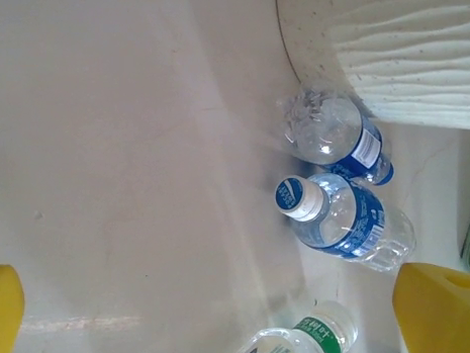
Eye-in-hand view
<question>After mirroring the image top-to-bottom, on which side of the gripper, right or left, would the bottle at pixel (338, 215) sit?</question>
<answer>Right</answer>
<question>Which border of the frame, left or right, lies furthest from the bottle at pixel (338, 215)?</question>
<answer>Left</answer>
